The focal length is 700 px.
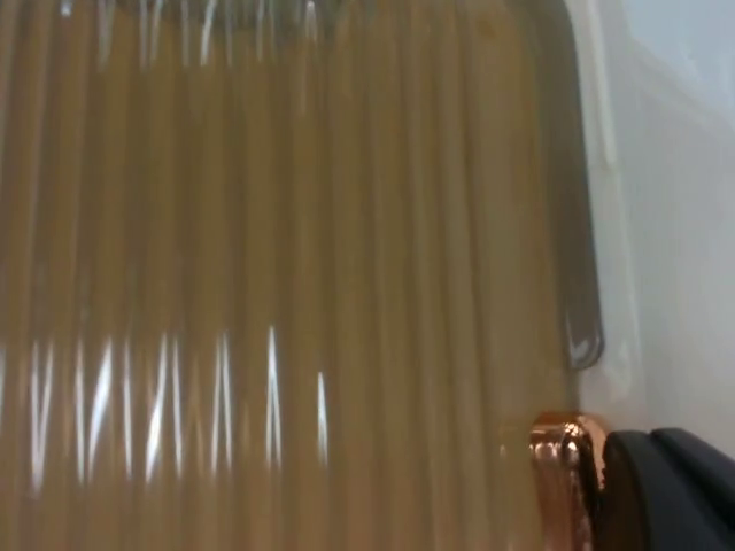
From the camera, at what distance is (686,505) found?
0.09 metres

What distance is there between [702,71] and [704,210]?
0.200ft

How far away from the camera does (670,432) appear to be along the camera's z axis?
0.384ft

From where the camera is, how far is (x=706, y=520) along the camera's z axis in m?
0.09

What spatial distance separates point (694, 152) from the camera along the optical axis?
9.78 inches

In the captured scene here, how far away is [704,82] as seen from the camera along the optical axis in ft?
0.86

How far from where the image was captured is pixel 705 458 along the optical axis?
0.10 metres

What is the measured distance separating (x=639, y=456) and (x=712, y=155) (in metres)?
0.18

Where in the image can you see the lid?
(287,288)

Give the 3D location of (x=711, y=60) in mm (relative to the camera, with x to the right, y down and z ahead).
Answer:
(124, -84, 260)

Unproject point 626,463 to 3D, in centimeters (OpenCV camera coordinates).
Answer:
(3.8, 2.6, 10.7)

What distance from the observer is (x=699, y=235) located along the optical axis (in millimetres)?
230

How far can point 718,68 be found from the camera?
0.846 ft
